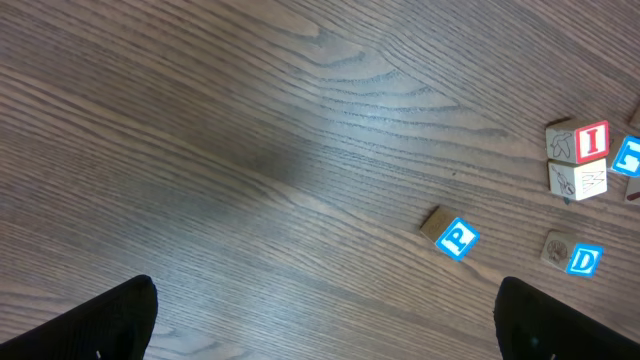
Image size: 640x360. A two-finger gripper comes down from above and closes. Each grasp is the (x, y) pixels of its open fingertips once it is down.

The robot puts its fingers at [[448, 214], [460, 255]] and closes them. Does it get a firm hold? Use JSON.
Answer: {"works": false, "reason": "finger_hits_object"}

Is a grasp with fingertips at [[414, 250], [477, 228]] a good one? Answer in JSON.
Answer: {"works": true}

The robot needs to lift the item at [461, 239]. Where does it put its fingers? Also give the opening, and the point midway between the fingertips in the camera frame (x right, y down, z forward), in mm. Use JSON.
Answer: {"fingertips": [[418, 257], [471, 200]], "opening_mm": 69, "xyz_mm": [111, 44, 293]}

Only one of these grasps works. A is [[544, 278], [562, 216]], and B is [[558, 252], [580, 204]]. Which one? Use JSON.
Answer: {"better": "A", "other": "finger_hits_object"}

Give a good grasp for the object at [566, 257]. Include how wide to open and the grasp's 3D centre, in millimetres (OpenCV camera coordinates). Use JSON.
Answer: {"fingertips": [[544, 283], [569, 211]], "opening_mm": 76, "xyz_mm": [231, 66, 315]}

